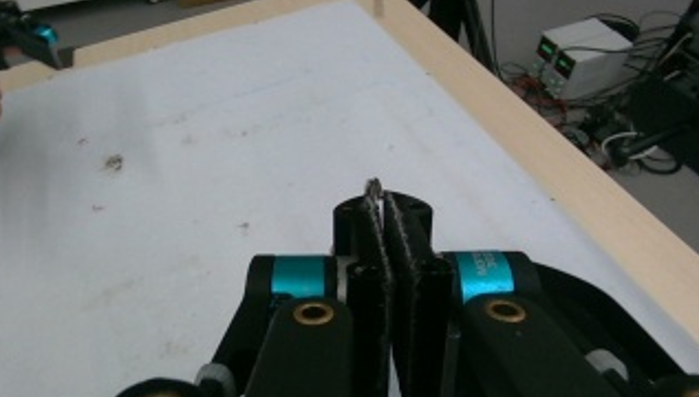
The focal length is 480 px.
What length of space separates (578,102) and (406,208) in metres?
1.610

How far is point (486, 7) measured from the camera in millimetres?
1947

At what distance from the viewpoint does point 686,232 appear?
124.1 cm

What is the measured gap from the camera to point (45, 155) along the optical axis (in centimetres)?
46.0

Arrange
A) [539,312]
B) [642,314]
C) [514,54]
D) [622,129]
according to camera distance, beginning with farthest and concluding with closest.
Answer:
[514,54]
[622,129]
[642,314]
[539,312]

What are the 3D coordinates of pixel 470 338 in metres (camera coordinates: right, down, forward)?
(0.018, 0.021, 0.070)

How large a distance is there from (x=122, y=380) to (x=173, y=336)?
0.043 metres

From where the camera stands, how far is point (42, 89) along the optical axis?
20.74 inches

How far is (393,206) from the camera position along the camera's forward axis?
10.8 centimetres

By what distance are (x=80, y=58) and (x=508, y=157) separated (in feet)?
1.709

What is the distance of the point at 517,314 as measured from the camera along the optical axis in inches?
2.88

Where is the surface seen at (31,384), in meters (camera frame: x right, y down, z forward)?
(-0.219, 0.129, 0.314)

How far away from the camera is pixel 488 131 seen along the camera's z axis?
50.1cm

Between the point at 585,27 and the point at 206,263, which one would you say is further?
the point at 585,27

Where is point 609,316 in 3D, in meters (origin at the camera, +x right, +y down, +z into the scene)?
(0.171, 0.078, 0.319)

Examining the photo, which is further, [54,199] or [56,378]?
[54,199]

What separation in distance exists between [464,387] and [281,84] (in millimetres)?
484

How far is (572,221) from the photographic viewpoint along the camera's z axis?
400 millimetres

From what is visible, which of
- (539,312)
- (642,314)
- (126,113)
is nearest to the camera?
(539,312)

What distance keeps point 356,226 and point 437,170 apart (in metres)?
0.345

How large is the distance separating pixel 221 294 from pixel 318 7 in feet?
1.385

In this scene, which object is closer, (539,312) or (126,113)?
(539,312)

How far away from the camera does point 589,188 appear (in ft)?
1.472
